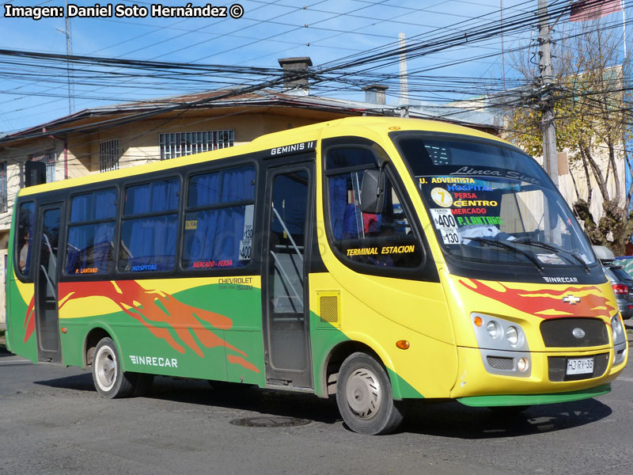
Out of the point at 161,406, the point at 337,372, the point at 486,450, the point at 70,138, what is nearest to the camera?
the point at 486,450

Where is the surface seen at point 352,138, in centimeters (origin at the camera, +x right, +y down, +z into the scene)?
(35, -97, 797)

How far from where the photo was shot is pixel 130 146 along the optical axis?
1005 inches

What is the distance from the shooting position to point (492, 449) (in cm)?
674

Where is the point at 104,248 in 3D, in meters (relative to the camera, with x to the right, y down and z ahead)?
(-2.93, 0.16, 11.21)

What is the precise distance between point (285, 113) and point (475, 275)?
1807 centimetres

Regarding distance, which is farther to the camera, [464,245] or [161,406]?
[161,406]

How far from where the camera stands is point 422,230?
23.5 feet

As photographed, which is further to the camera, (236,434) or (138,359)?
(138,359)

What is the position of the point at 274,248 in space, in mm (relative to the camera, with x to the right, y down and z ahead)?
(-448, 113, 8602)

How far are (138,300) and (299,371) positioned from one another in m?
3.15

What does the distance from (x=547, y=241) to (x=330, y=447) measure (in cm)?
276

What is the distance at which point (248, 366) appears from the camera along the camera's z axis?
28.9 ft

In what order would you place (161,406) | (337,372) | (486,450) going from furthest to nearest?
(161,406)
(337,372)
(486,450)

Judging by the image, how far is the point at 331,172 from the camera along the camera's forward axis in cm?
810

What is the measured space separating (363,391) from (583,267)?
2.37 m

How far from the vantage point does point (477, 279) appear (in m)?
6.89

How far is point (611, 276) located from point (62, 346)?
13.1 meters

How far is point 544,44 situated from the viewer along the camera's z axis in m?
20.2

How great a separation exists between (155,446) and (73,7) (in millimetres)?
10239

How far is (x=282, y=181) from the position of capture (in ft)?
28.5

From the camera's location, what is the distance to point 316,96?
1050 inches

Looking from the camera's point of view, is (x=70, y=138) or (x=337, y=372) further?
(x=70, y=138)
